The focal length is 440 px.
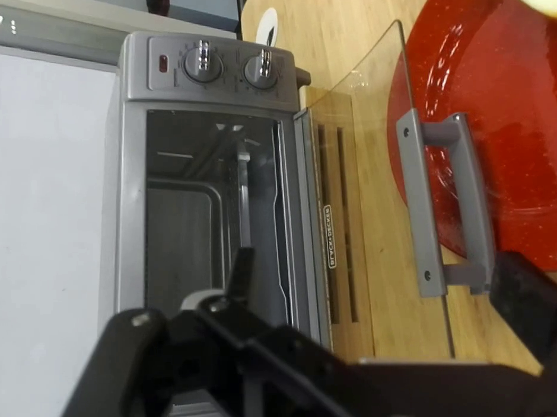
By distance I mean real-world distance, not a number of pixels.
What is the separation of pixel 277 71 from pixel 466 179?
0.844 ft

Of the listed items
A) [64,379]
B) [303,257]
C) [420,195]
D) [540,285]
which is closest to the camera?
[540,285]

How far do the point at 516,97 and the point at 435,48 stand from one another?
9.7 cm

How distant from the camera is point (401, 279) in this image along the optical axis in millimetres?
411

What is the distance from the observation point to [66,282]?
78.5 centimetres

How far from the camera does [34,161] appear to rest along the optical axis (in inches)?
32.89

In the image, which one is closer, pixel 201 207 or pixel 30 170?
pixel 201 207

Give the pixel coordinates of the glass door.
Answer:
(373, 198)

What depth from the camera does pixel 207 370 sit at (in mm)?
116

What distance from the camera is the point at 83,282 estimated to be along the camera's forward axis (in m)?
0.797

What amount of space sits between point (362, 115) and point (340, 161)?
5.8cm

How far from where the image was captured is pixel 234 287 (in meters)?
0.128

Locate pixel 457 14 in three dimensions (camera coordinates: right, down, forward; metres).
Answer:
(0.152, -0.165, 0.365)

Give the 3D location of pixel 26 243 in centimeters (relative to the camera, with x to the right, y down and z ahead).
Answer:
(-43.9, 6.1, 78.2)

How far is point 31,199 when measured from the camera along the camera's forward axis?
810 mm

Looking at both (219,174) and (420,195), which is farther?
(219,174)

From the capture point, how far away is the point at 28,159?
83.2 centimetres

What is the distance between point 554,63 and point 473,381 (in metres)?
0.278
